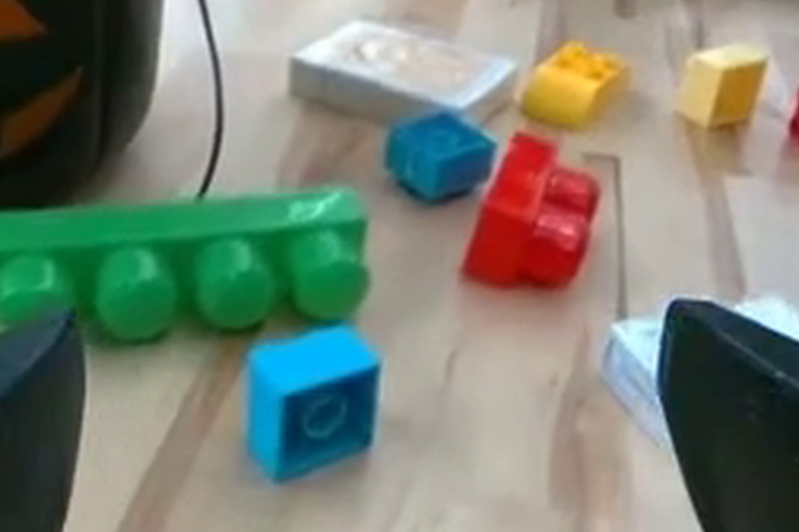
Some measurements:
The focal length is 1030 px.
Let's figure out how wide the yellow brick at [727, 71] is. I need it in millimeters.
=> The yellow brick at [727, 71]: about 37 millimeters.
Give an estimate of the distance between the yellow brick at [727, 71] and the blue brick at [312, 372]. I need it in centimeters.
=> About 30.4 centimeters, straight-line.
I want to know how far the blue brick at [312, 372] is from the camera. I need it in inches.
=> It's roughly 11.1 inches from the lens.
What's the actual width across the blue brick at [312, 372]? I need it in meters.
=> Best guess: 0.037 meters.
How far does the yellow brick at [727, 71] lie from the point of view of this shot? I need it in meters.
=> I'd estimate 0.486 meters.
